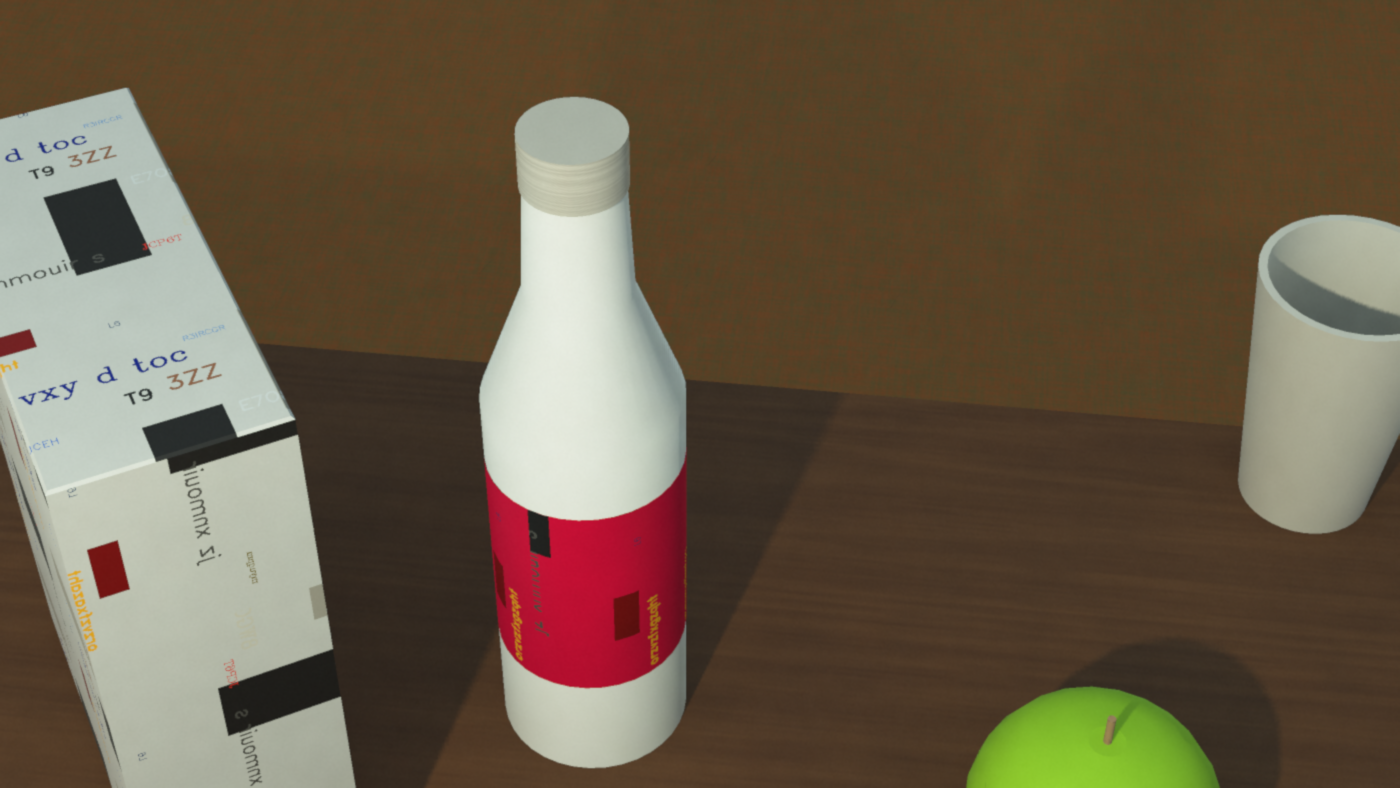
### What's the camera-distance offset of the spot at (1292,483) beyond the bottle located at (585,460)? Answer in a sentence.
The camera's distance to the spot at (1292,483) is greater than its distance to the bottle located at (585,460) by 6.1 inches.

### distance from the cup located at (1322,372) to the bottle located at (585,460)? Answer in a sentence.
As the crow flies, the cup located at (1322,372) to the bottle located at (585,460) is 10.4 inches.

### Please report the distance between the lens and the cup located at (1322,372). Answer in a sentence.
The distance between the camera and the cup located at (1322,372) comes out to 29.1 inches.

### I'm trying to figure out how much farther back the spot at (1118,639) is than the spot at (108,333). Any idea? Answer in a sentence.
The difference in camera distance, the spot at (1118,639) minus the spot at (108,333), is 7.6 inches.

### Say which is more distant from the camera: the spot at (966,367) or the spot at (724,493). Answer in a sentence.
Measured from the camera, the farther of the spot at (966,367) and the spot at (724,493) is the spot at (966,367).

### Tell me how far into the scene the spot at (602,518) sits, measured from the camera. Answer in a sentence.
The distance between the camera and the spot at (602,518) comes out to 25.3 inches.

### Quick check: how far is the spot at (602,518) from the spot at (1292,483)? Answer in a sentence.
As the crow flies, the spot at (602,518) to the spot at (1292,483) is 10.8 inches.

